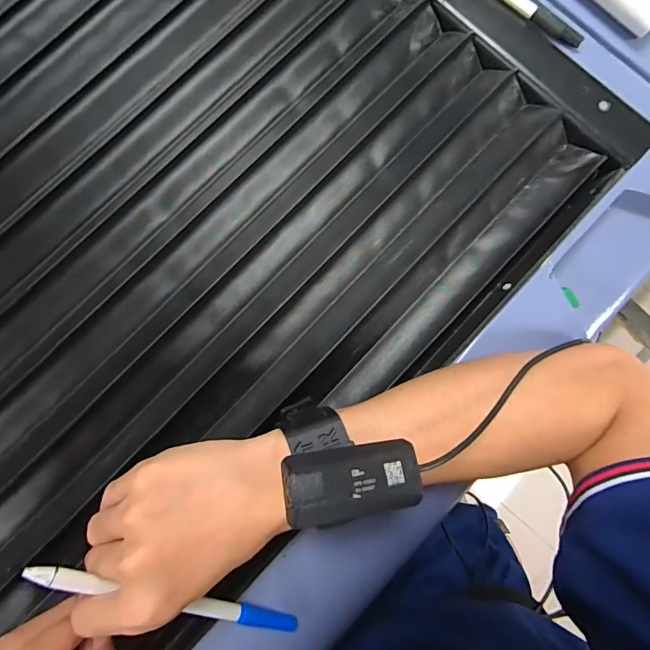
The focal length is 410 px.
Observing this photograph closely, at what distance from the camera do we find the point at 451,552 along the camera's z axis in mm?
460

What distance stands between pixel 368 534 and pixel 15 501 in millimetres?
259

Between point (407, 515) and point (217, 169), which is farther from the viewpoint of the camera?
point (217, 169)

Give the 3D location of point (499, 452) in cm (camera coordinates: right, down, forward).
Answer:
(10.3, 7.5, 24.2)

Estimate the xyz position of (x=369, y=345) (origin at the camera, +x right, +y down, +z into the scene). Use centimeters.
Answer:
(3.5, 1.6, 32.7)

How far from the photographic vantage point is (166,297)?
329 millimetres

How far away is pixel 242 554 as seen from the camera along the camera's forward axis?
8.77 inches

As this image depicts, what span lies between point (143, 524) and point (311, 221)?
0.774 feet

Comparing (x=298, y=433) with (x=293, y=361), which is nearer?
(x=298, y=433)

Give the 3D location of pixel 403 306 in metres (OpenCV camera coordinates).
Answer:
(0.063, -0.015, 0.329)

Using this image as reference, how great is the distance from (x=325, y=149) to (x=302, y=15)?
5.10 inches

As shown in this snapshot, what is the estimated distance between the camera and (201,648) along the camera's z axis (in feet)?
0.90

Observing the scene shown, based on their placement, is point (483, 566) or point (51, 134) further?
point (483, 566)

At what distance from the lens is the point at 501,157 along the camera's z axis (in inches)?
12.94

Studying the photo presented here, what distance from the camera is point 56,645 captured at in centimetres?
21.4

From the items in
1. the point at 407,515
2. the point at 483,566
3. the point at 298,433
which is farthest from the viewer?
the point at 483,566

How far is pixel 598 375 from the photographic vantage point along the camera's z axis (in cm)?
25.2

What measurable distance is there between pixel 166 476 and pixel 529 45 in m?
0.41

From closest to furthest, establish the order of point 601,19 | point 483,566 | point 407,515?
point 407,515, point 601,19, point 483,566

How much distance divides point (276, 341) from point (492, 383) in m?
0.16

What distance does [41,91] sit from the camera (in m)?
0.34

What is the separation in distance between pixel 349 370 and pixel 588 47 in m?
0.33

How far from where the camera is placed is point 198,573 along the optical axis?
204 millimetres
